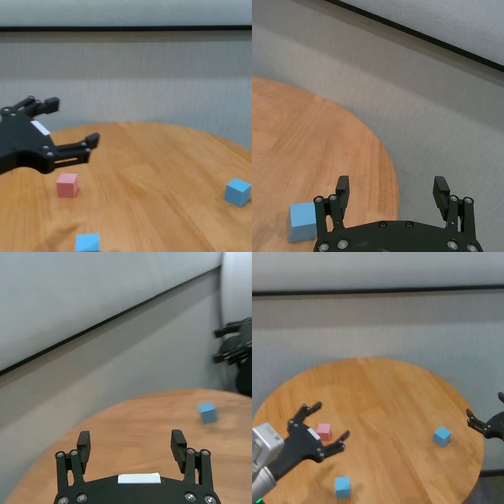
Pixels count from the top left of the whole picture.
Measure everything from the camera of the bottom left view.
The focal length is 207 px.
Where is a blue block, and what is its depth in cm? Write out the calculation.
Pixel: (207, 412)
Edge pixels: (204, 402), (211, 422)
Size in pixels = √((211 - 204)² + (422 - 402)²) = 21 px
Physical size ≈ 4.2 cm
Distance = focal length · physical size / size in pixels = 207 · 4.2 / 21 = 41.4 cm
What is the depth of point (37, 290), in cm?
53.6
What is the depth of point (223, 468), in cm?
32.1
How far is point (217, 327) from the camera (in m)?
1.302
